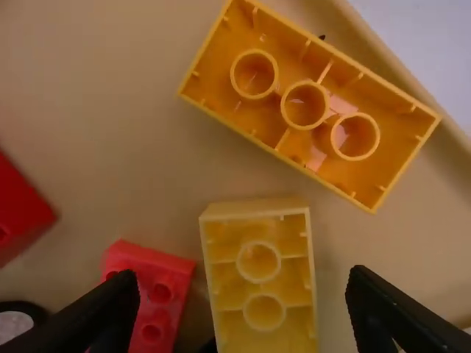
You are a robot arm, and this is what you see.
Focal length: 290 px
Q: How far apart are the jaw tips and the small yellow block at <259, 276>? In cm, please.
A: 1.5 centimetres
